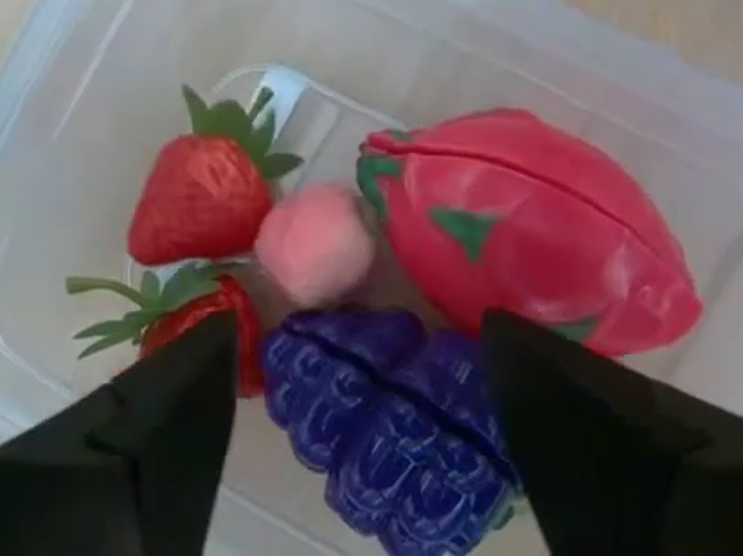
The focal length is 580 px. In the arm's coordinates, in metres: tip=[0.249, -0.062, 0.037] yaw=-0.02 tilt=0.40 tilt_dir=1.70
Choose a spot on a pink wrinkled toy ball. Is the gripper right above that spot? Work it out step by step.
Pink wrinkled toy ball: pixel (313, 242)
Going straight down, the gripper lands at: (364, 329)
Error right in the image ≈ -0.010 m
Error up in the image ≈ 0.019 m
Image right, in the arm's axes = (cos(yaw), sin(yaw)) = (cos(-0.02), sin(-0.02)) = (1.000, -0.020)
Image up, in the arm's axes = (-sin(yaw), cos(yaw)) = (0.020, 1.000)
Move = error right · image right + error up · image up = -0.010 · (1.000, -0.020) + 0.019 · (0.020, 1.000) = (-0.010, 0.019) m
New position = tip + move = (0.249, -0.062) + (-0.010, 0.019) = (0.239, -0.043) m
Length of the move = √((-0.010)² + 0.019²) = 0.021 m
Lined up (within 0.02 m)? 0.021 ≥ 0.02, so no
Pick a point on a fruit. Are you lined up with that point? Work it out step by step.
Fruit: pixel (526, 229)
Going straight down, the gripper lands at: (364, 329)
Error right in the image ≈ 0.030 m
Error up in the image ≈ 0.021 m
Image right, in the arm's axes = (cos(yaw), sin(yaw)) = (cos(-0.02), sin(-0.02)) = (1.000, -0.020)
Image up, in the arm's axes = (-sin(yaw), cos(yaw)) = (0.020, 1.000)
Move = error right · image right + error up · image up = 0.030 · (1.000, -0.020) + 0.021 · (0.020, 1.000) = (0.030, 0.020) m
New position = tip + move = (0.249, -0.062) + (0.030, 0.020) = (0.279, -0.042) m
Length of the move = √(0.030² + 0.020²) = 0.036 m
Lined up (within 0.02 m)? 0.036 ≥ 0.02, so no
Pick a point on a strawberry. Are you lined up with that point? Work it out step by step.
Strawberry: pixel (205, 197)
Going straight down, the gripper lands at: (364, 329)
Error right in the image ≈ -0.036 m
Error up in the image ≈ 0.029 m
Image right, in the arm's axes = (cos(yaw), sin(yaw)) = (cos(-0.02), sin(-0.02)) = (1.000, -0.020)
Image up, in the arm's axes = (-sin(yaw), cos(yaw)) = (0.020, 1.000)
Move = error right · image right + error up · image up = -0.036 · (1.000, -0.020) + 0.029 · (0.020, 1.000) = (-0.035, 0.030) m
New position = tip + move = (0.249, -0.062) + (-0.035, 0.030) = (0.214, -0.032) m
Length of the move = √((-0.035)² + 0.030²) = 0.046 m
Lined up (within 0.02 m)? 0.046 ≥ 0.02, so no
